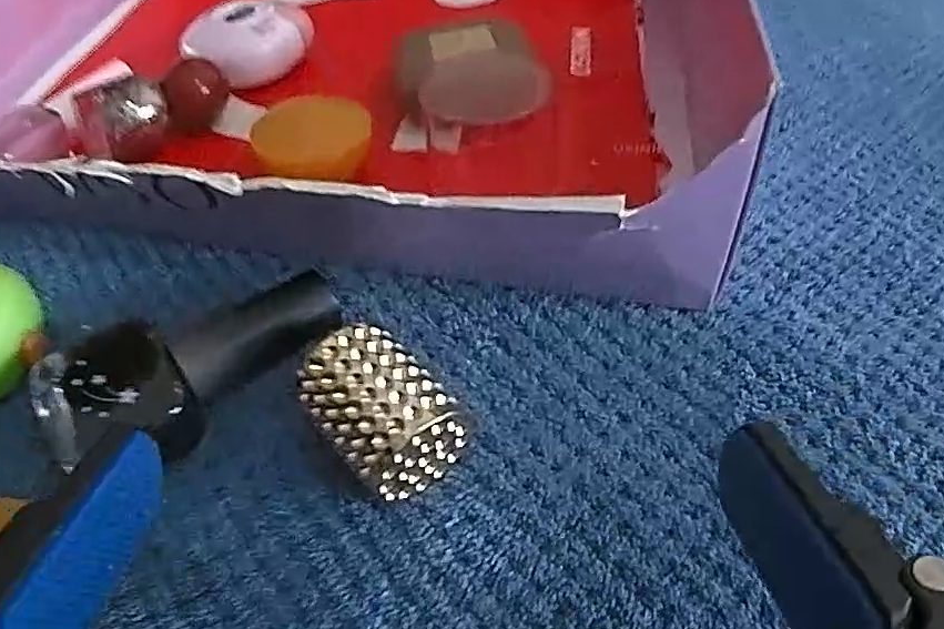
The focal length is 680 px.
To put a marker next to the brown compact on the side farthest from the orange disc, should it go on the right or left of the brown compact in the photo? right
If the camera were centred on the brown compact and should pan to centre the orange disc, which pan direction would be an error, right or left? right
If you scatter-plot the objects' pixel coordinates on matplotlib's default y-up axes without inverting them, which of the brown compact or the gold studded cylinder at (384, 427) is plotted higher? the gold studded cylinder
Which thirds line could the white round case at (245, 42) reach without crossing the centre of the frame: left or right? left
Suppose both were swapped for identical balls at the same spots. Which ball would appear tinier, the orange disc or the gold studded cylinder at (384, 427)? the orange disc
